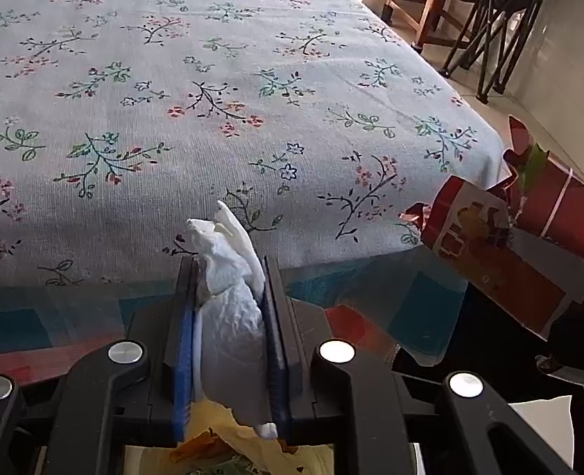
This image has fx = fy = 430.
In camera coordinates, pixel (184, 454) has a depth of 0.451 m.
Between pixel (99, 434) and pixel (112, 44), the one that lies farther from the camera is pixel (112, 44).
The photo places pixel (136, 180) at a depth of 0.187 m.
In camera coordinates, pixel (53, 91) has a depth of 0.219 m.
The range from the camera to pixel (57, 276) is 0.185 m.
